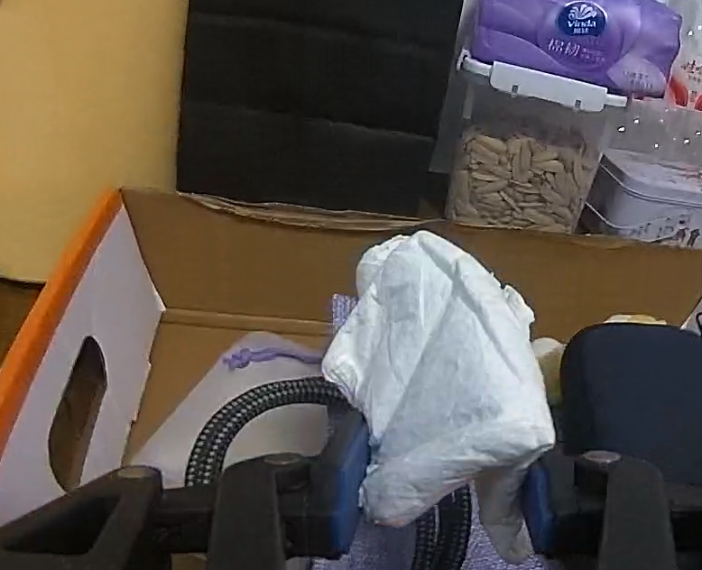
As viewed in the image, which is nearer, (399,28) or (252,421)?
(252,421)

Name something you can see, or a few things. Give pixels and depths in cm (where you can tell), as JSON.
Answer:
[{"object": "crumpled white cloth", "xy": [438, 374], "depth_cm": 13.2}, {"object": "braided black cable", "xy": [230, 428]}, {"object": "cardboard box", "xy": [131, 238], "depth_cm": 30.0}]

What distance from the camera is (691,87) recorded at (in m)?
0.502

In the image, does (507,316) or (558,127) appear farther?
(558,127)

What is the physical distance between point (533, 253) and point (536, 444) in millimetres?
223

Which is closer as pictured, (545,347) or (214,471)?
(214,471)

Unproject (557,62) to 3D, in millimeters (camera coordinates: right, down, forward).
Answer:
(133, -147, 412)

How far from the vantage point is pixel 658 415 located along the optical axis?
21.1cm

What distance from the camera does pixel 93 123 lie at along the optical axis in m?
0.317

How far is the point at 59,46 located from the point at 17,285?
0.132m

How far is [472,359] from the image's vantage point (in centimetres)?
13.0

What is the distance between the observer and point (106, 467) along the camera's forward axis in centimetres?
22.8

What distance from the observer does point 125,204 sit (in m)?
0.298

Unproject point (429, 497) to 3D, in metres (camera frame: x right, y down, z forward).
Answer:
(0.014, 0.041, 0.125)

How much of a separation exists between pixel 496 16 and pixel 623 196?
16.7cm

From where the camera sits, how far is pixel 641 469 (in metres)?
0.095

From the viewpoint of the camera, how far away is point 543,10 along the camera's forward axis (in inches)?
15.60

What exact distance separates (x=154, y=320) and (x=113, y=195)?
64 millimetres
